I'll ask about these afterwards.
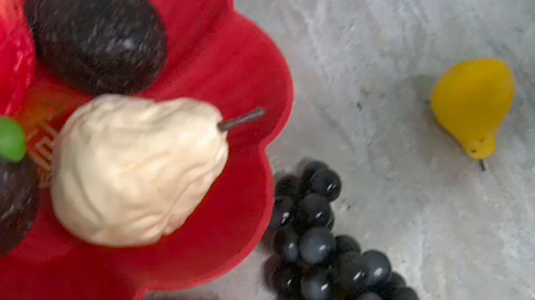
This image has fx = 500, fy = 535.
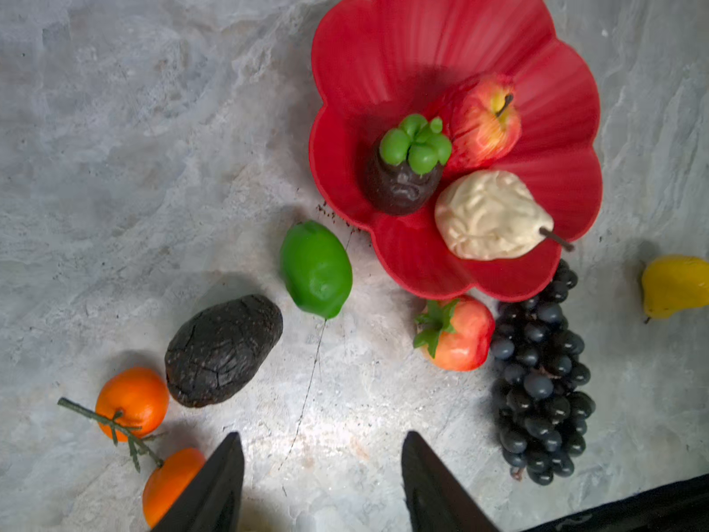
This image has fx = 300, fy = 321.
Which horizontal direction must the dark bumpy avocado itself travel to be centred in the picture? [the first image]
right
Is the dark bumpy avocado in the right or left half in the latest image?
left
